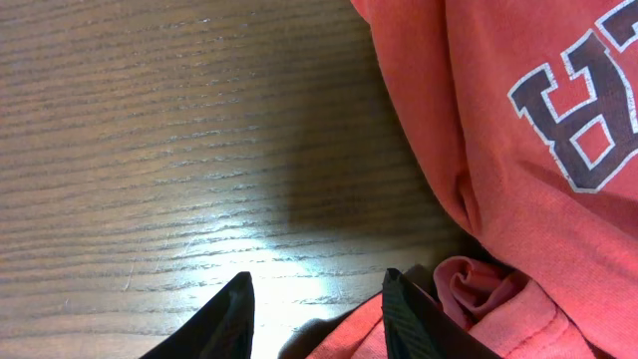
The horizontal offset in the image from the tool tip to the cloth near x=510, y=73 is 6.3 cm to the right.
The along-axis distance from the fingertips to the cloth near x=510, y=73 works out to 3.8 cm.
